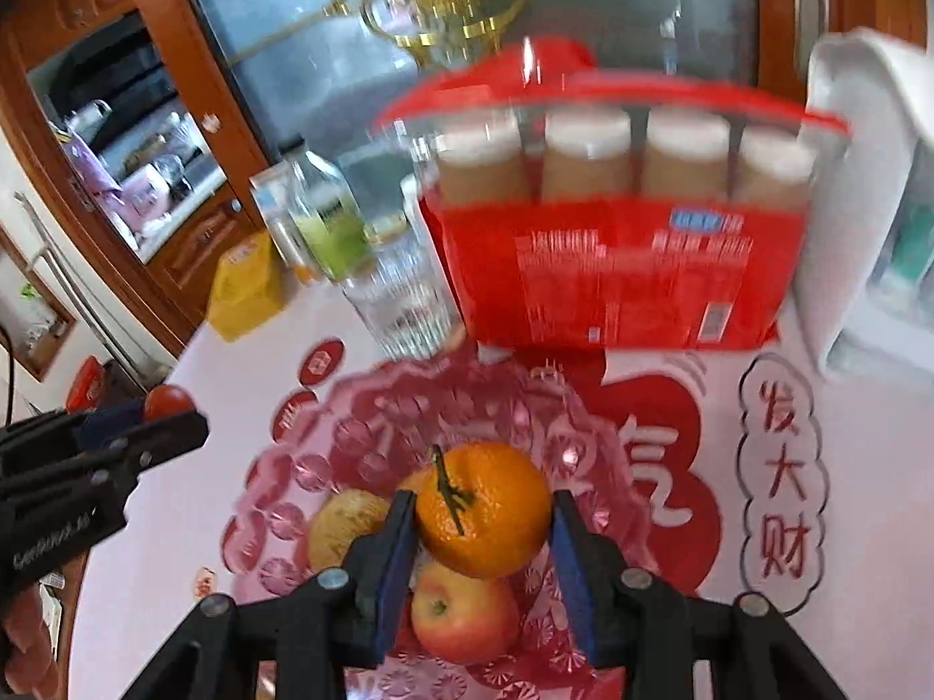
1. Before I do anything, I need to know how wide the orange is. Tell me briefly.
The width of the orange is 0.038 meters.
